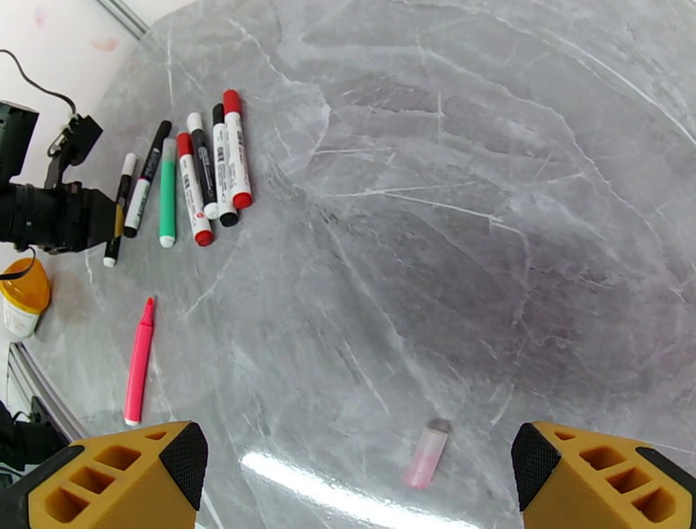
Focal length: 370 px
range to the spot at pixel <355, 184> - 0.265 m.
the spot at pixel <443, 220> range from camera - 0.236 m.
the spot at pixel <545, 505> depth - 0.068 m.
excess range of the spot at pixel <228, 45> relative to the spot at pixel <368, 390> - 0.169 m.
